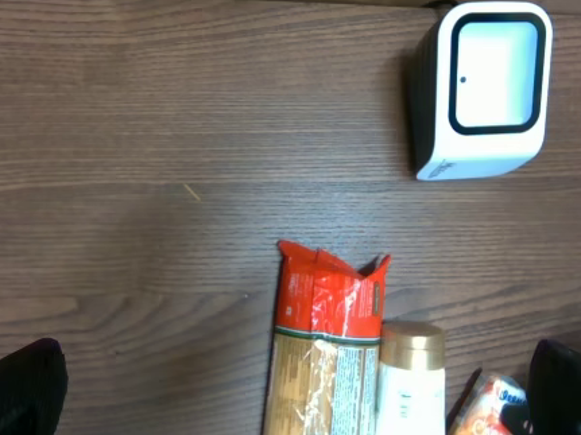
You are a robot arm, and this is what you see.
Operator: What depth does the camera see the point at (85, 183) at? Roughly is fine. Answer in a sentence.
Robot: I'd say 0.35 m.
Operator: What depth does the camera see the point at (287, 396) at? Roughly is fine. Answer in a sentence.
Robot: I'd say 0.32 m.
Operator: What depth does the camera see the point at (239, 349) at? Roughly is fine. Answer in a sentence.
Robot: I'd say 0.35 m.
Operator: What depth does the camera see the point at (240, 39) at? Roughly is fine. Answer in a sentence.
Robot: I'd say 0.38 m.
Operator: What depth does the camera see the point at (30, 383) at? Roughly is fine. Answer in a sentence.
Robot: I'd say 0.08 m.
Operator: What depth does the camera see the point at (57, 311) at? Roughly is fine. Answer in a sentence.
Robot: I'd say 0.34 m.
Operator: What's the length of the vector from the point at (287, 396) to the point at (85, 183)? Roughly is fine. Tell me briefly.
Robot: About 0.23 m.
